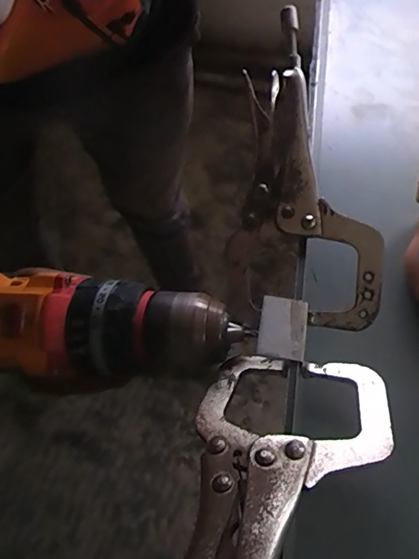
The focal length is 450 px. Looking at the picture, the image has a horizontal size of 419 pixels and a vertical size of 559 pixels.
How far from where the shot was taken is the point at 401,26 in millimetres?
446

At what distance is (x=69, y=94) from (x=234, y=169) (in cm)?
97.2

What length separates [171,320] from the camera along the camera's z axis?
22.8cm

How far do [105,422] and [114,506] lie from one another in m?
0.213

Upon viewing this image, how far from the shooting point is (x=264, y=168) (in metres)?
0.260

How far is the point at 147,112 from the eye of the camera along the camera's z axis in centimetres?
63.0

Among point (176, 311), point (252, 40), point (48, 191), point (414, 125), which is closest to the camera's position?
point (176, 311)

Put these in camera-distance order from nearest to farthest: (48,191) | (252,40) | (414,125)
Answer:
(414,125) → (48,191) → (252,40)

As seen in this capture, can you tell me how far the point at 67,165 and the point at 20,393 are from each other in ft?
2.519

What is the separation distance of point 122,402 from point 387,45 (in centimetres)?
97.4

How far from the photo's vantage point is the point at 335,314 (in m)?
0.240

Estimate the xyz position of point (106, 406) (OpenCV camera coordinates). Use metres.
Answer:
(-0.265, 0.327, 1.148)

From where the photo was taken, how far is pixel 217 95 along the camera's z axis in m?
1.760

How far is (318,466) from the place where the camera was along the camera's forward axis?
177 mm

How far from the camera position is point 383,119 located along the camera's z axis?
1.228ft

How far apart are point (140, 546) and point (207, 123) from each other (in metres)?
1.347

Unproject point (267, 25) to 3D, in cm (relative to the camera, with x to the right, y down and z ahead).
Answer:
(20.5, -90.1, 163.6)

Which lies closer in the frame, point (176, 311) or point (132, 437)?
point (176, 311)

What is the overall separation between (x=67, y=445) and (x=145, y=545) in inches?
11.18

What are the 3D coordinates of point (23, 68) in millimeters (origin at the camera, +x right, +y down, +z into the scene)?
(-171, -192, 418)

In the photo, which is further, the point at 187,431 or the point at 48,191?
the point at 48,191

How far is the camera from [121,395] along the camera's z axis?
115.3cm

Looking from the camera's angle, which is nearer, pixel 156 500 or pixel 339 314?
pixel 339 314
